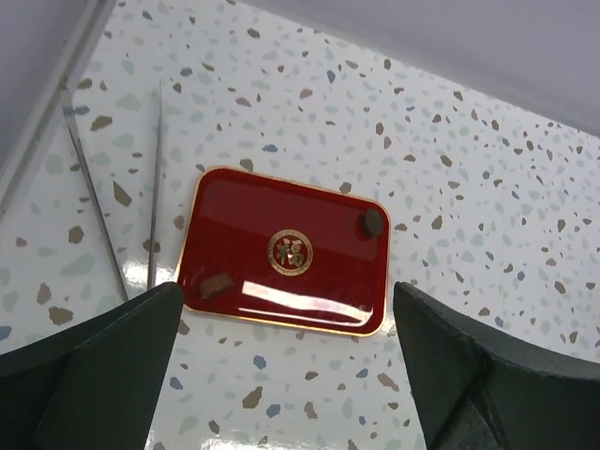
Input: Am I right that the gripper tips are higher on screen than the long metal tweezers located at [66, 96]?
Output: no
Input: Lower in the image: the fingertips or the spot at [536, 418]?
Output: the spot at [536, 418]
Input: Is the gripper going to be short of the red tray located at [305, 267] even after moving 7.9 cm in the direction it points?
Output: yes
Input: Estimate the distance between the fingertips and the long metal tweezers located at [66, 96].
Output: 41.8 cm
